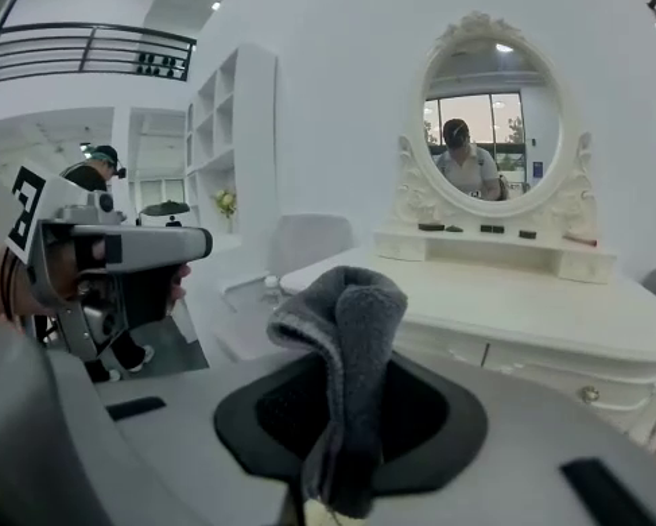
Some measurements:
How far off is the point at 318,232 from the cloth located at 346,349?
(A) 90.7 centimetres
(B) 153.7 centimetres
A
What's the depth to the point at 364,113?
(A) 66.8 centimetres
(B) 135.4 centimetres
A
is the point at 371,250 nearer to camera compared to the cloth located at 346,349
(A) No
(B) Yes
A
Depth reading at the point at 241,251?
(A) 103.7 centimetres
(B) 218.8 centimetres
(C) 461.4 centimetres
A
